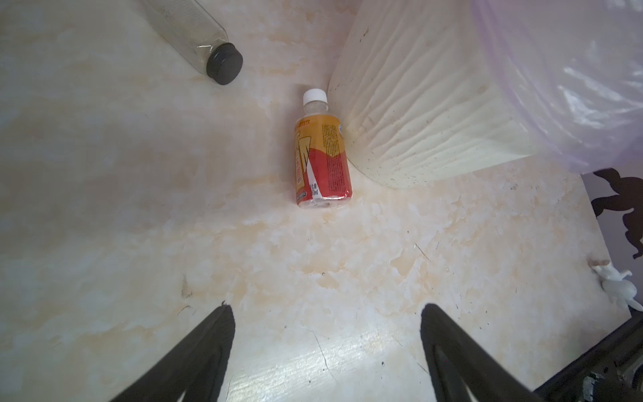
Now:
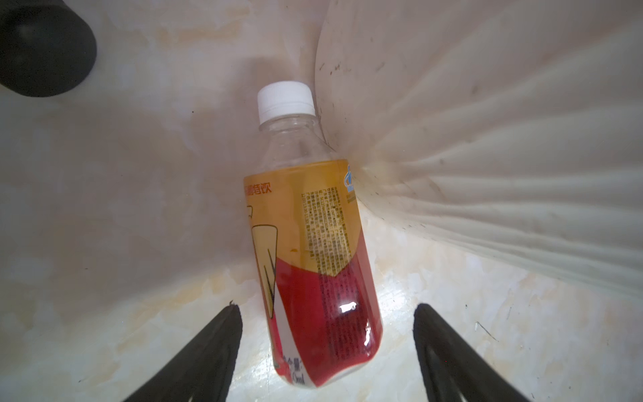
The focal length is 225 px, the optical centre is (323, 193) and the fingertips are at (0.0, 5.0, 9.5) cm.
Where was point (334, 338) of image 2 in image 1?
[331, 180]
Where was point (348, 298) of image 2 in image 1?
[337, 167]
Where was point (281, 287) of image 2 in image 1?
[311, 157]
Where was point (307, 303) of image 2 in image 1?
[321, 163]
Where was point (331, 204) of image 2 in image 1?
[333, 130]
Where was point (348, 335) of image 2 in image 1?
[337, 182]
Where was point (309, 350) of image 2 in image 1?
[320, 181]
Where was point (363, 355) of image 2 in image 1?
[342, 192]
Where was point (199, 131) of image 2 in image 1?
[273, 110]
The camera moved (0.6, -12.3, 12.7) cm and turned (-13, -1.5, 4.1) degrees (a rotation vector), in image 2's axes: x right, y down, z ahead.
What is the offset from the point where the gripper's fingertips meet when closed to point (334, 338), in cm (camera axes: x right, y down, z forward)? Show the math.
Match in image 1: (331, 180)
Lens distortion: small
Without the rotation = (331, 180) rotated by (13, 1.5, -4.1) degrees = (334, 126)
Disparity in y = 126 - 338 = -212 px
Pixels from centre = 126 - 193 = -67 px
Depth = (focal length · move down - pixels from centre · move ahead) / disparity = (225 · (-12.3) - (-67) · 12.7) / (-212) = (-2767.5 - (-850.9)) / (-212) = -1916.6 / (-212) = 9.0 cm
Right of the camera ≈ 0.4 cm
Down from the camera ≈ 5.5 cm
Offset = (right, down, depth) - fingertips = (0.4, 5.5, 9.0) - (0.0, 5.0, 9.5) = (0.4, 0.5, -0.5) cm
Between the fingers? yes
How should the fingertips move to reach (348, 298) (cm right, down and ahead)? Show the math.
Match in image 1: (337, 167)
Lens distortion: small
Without the rotation = (337, 167) rotated by (13, 1.5, -4.1) degrees = (340, 112)
Disparity in y = 112 - 298 = -186 px
Pixels from centre = 112 - 193 = -81 px
Depth = (focal length · move down - pixels from centre · move ahead) / disparity = (225 · (-12.3) - (-81) · 12.7) / (-186) = (-2767.5 - (-1028.7)) / (-186) = -1738.8 / (-186) = 9.3 cm
Right of the camera ≈ 1.0 cm
Down from the camera ≈ 4.1 cm
Offset = (right, down, depth) - fingertips = (1.0, 4.1, 9.3) - (0.0, 5.0, 9.5) = (1.0, -0.9, -0.2) cm
Between the fingers? yes
